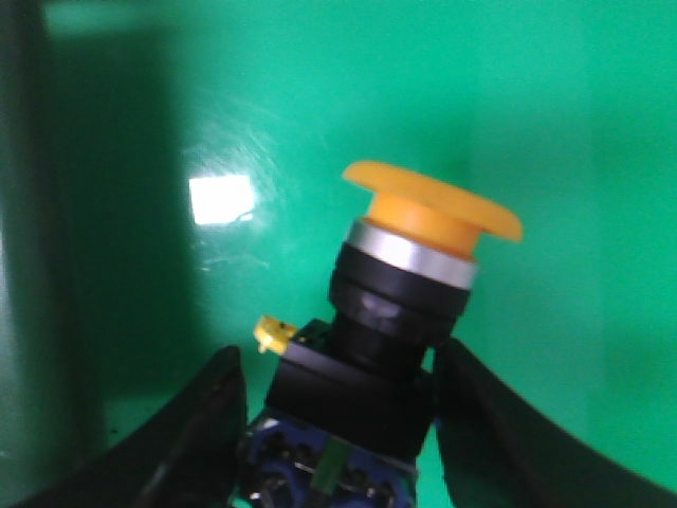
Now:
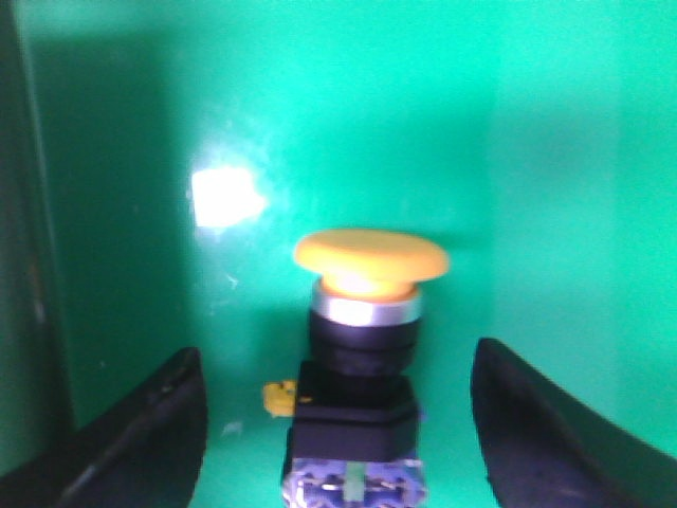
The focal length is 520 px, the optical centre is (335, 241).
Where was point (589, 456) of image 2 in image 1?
on the gripper
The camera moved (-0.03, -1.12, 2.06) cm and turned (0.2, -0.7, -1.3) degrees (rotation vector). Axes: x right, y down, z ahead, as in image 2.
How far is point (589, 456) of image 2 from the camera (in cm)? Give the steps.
Same point in image 1: it moves with the camera, so can't triangulate
Depth ≈ 7.1 cm
